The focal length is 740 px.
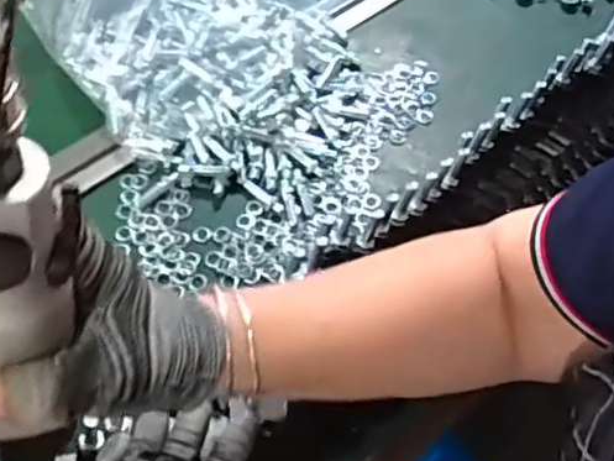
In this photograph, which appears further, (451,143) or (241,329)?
(451,143)

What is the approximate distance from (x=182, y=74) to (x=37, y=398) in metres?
0.342

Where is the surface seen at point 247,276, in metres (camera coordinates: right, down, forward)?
(-0.040, 0.031, 0.517)

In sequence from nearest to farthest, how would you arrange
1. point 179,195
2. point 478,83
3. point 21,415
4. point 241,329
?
point 21,415
point 241,329
point 179,195
point 478,83

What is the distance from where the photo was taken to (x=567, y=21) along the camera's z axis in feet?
2.121

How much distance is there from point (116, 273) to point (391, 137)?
316 millimetres

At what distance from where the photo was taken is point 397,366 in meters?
0.396

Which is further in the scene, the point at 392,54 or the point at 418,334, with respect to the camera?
the point at 392,54

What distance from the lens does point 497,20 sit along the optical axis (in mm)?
647

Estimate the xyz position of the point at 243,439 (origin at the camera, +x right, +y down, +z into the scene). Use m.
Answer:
(-0.035, 0.116, 0.432)

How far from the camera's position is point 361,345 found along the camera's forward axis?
38.1 centimetres

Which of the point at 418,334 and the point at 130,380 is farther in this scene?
the point at 418,334

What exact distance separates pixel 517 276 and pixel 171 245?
24.5 centimetres

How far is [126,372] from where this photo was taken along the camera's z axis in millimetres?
297

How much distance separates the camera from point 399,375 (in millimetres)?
401

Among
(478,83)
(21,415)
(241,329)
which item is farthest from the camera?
(478,83)

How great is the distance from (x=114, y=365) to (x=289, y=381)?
0.350 ft

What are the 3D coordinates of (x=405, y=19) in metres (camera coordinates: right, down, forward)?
(0.087, -0.185, 0.636)

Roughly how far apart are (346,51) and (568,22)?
210mm

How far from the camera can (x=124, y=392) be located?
297 mm

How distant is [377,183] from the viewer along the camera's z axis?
0.554 meters

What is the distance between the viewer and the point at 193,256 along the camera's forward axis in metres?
0.523

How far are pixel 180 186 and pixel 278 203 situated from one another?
0.072 m
